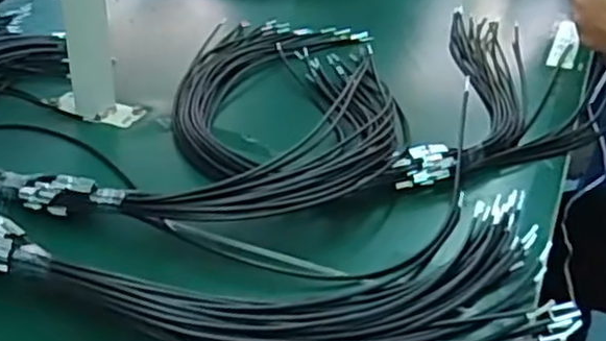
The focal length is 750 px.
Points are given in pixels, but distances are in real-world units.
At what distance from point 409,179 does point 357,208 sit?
0.05m

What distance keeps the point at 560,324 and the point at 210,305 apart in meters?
0.22

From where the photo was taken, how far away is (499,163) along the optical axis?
0.68 metres

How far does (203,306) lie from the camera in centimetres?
47.5

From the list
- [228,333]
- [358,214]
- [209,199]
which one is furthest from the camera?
[358,214]

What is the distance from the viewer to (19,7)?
0.96 meters

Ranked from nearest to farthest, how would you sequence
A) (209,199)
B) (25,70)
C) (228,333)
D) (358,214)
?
(228,333), (209,199), (358,214), (25,70)

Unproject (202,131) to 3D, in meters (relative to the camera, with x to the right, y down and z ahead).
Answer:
(-0.096, -0.037, 0.712)

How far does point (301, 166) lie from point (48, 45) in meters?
0.42

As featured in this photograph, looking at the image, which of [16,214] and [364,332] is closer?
[364,332]

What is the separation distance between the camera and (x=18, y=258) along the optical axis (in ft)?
1.61

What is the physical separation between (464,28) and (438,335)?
58.9cm

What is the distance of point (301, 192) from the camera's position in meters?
0.59

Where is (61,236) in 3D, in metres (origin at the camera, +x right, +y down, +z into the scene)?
(-0.197, 0.053, 0.603)

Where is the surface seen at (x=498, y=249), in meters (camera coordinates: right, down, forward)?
(0.142, 0.058, 0.563)

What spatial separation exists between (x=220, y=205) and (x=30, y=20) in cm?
51.1

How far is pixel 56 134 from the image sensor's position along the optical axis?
740 millimetres

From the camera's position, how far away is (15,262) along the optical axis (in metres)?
0.49

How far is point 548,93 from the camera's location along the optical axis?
0.82 meters

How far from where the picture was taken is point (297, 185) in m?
0.60

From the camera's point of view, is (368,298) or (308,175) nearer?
(368,298)

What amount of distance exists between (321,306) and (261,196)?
119mm
